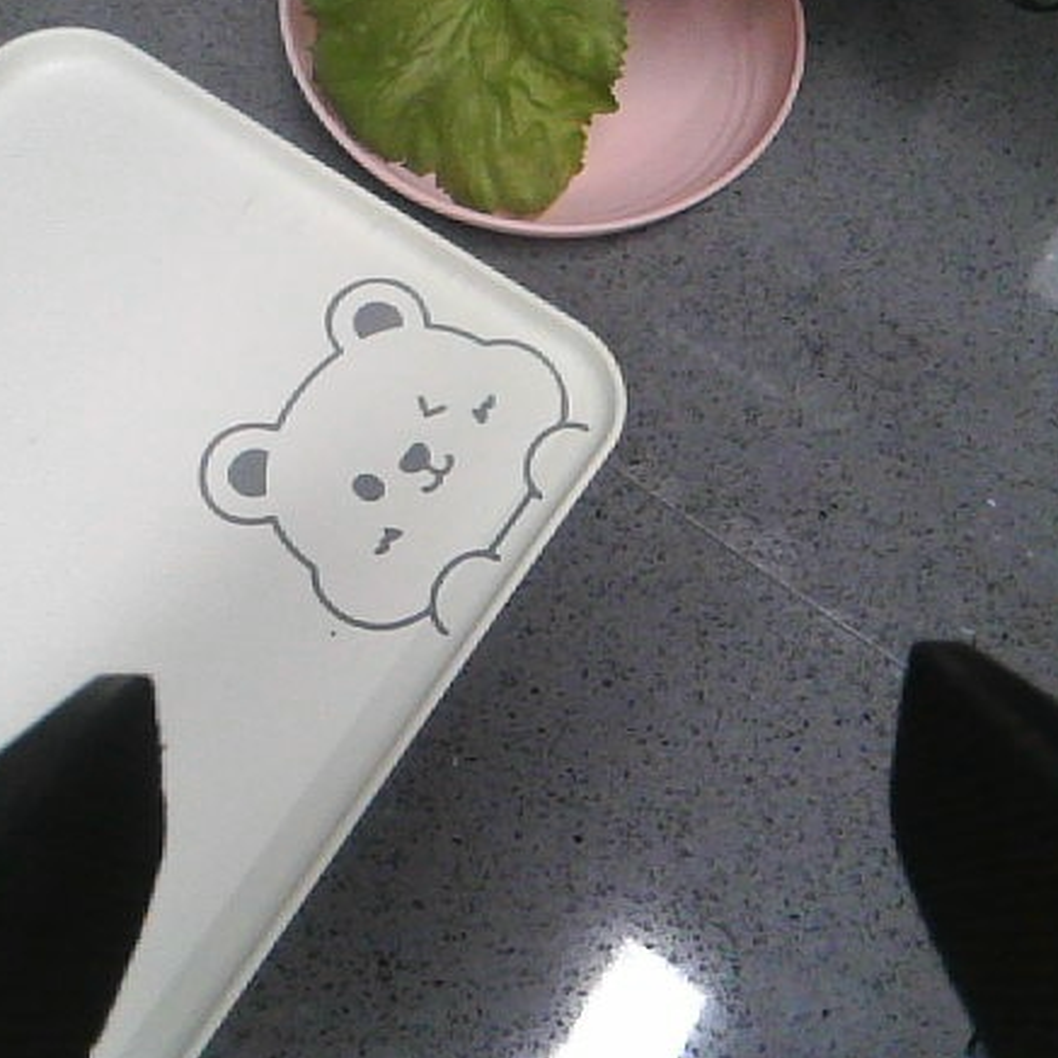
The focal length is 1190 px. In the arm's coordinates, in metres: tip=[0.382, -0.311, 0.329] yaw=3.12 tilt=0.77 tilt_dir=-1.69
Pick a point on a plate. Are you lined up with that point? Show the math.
Plate: pixel (720, 32)
Going straight down, the gripper lands at: (418, 857)
Offset right in the picture ≈ 0.110 m
Offset up in the picture ≈ 0.310 m
Picture right, in the arm's axes = (cos(yaw), sin(yaw)) = (cos(3.12), sin(3.12)) = (-1.000, 0.022)
Picture up, in the arm's axes = (-sin(yaw), cos(yaw)) = (-0.022, -1.000)
Move = offset right × picture right + offset up × picture up = 0.110 × (-1.000, 0.022) + 0.310 × (-0.022, -1.000) = (-0.117, -0.308) m
Target = tip + move = (0.382, -0.311) + (-0.117, -0.308) = (0.265, -0.619) m
Length of the move = √((-0.117)² + (-0.308)²) = 0.329 m
Lined up (within 0.02 m)? 0.329 ≥ 0.02, so no
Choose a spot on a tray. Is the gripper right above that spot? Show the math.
Tray: pixel (139, 400)
Going straight down, the gripper lands at: (418, 857)
Offset right in the picture ≈ -0.097 m
Offset up in the picture ≈ 0.144 m
Picture right, in the arm's axes = (cos(yaw), sin(yaw)) = (cos(3.12), sin(3.12)) = (-1.000, 0.022)
Picture up, in the arm's axes = (-sin(yaw), cos(yaw)) = (-0.022, -1.000)
Move = offset right × picture right + offset up × picture up = -0.097 × (-1.000, 0.022) + 0.144 × (-0.022, -1.000) = (0.094, -0.146) m
Target = tip + move = (0.382, -0.311) + (0.094, -0.146) = (0.476, -0.457) m
Length of the move = √(0.094² + (-0.146)²) = 0.174 m
Lined up (within 0.02 m)? 0.174 ≥ 0.02, so no
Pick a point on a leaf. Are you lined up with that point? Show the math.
Leaf: pixel (470, 20)
Going straight down, the gripper lands at: (418, 857)
Offset right in the picture ≈ 0.008 m
Offset up in the picture ≈ 0.271 m
Picture right, in the arm's axes = (cos(yaw), sin(yaw)) = (cos(3.12), sin(3.12)) = (-1.000, 0.022)
Picture up, in the arm's axes = (-sin(yaw), cos(yaw)) = (-0.022, -1.000)
Move = offset right × picture right + offset up × picture up = 0.008 × (-1.000, 0.022) + 0.271 × (-0.022, -1.000) = (-0.014, -0.271) m
Target = tip + move = (0.382, -0.311) + (-0.014, -0.271) = (0.368, -0.582) m
Length of the move = √((-0.014)² + (-0.271)²) = 0.271 m
Lined up (within 0.02 m)? 0.271 ≥ 0.02, so no
